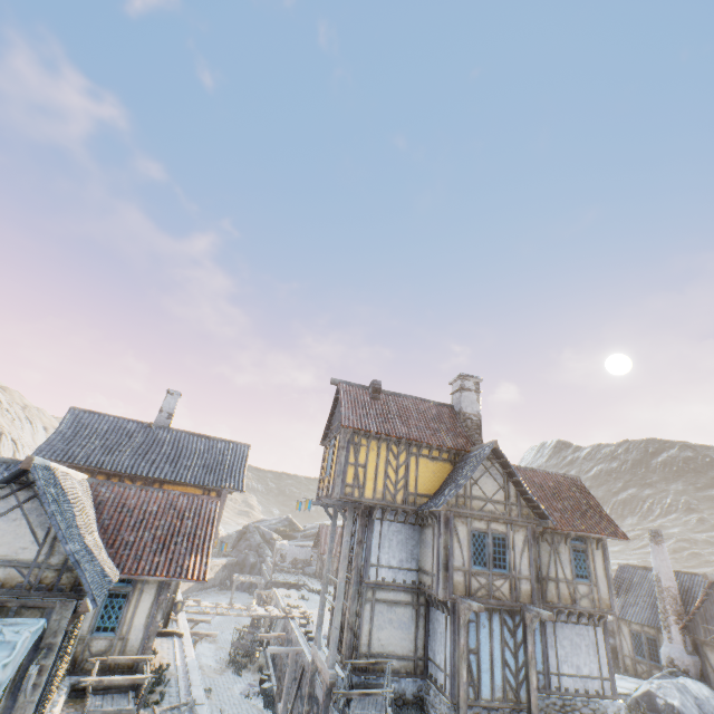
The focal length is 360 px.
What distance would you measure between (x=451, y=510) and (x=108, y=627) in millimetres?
13064

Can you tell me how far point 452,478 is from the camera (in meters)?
16.1

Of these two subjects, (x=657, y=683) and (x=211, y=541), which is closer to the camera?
(x=211, y=541)

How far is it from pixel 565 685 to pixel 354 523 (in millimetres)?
10380

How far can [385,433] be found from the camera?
645 inches

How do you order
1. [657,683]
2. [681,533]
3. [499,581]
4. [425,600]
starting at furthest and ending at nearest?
[681,533] → [657,683] → [425,600] → [499,581]

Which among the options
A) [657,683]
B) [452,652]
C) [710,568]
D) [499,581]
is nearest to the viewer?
[452,652]

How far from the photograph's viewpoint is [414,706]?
43.9 ft

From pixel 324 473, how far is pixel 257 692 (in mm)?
14421

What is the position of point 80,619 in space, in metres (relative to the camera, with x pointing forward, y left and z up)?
(10.49, 8.12, -7.72)

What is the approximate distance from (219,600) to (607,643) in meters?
39.8

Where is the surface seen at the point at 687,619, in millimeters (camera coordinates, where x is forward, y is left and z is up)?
(18719, -17344, -13776)

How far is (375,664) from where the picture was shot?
1253cm

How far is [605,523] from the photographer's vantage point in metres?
17.0

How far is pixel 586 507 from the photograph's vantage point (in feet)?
58.3

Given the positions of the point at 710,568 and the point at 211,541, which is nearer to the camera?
the point at 211,541

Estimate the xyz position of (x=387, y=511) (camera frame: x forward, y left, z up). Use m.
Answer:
(15.66, -1.35, -6.78)

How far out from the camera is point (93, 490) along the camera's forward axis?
14.9m

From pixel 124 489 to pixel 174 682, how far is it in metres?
7.48

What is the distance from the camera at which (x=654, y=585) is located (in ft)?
74.0

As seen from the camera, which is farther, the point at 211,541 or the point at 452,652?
the point at 211,541

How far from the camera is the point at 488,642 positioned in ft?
42.8

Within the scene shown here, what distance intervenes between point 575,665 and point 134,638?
17.2 m
